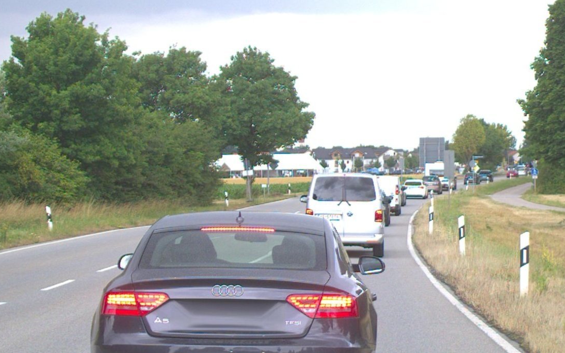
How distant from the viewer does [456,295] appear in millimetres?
26715

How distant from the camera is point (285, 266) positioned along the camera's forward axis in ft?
35.0

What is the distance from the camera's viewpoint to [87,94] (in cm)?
8020

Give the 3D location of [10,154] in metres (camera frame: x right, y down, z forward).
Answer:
(-9.73, -0.79, 63.61)

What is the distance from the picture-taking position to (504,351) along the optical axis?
17.4 metres

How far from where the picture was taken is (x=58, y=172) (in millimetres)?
77243

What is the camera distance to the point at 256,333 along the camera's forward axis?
1028cm

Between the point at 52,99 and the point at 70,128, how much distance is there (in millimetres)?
1617

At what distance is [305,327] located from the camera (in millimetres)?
10296

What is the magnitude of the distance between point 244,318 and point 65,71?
7104 centimetres

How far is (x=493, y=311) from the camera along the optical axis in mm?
23379

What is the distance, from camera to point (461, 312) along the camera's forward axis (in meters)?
23.2

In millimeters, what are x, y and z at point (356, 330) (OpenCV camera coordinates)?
(428, 890, 10279)

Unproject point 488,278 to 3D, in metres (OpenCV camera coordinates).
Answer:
(3.45, 1.70, 29.46)
